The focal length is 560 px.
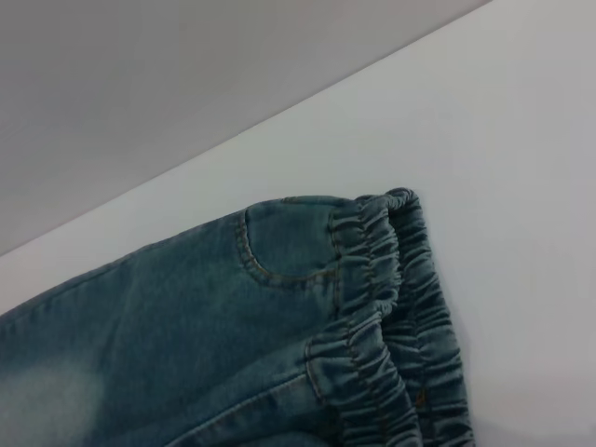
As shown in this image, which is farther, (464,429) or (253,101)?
(253,101)

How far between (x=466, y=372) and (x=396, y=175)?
0.14 metres

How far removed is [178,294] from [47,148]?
171 mm

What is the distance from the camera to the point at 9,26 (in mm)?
364

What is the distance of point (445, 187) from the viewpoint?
0.34 meters

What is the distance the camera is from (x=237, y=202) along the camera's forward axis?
0.44 metres

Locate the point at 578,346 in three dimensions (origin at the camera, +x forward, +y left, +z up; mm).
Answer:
(260, -125, -56)

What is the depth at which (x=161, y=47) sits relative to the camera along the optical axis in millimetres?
393

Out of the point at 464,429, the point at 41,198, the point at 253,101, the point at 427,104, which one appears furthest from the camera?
the point at 41,198

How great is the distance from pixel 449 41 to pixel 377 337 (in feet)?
0.74

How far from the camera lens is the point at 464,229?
1.046ft

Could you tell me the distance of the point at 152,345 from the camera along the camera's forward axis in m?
0.40

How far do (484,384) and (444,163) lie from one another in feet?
0.45

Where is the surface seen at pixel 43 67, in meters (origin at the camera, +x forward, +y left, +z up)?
(0.394, 0.181, 0.108)

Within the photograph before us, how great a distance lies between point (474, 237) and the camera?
31.4 cm

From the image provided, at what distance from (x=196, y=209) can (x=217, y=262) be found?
0.245 ft

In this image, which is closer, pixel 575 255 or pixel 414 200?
pixel 575 255

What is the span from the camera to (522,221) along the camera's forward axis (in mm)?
302

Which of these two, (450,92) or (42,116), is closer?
(450,92)

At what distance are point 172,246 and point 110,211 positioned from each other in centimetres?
12.5

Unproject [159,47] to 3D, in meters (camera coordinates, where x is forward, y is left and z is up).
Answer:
(0.392, 0.100, 0.122)

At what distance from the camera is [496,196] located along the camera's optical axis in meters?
0.32

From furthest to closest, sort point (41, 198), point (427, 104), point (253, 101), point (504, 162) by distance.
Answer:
point (41, 198)
point (253, 101)
point (427, 104)
point (504, 162)
